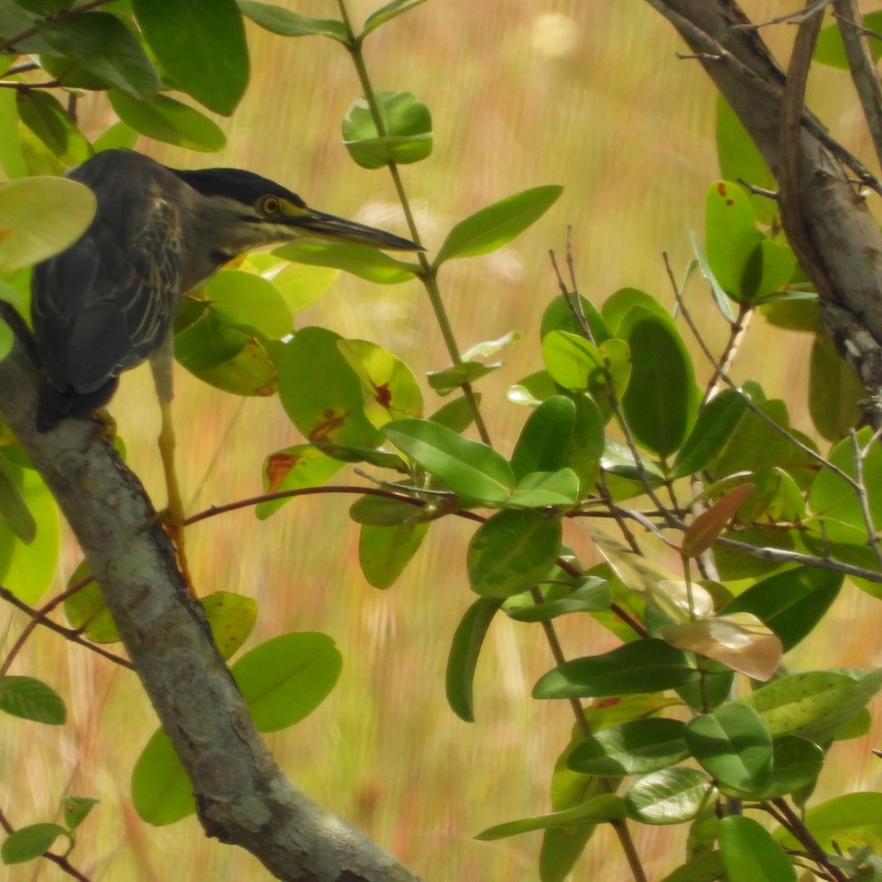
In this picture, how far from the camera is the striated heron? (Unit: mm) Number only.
837

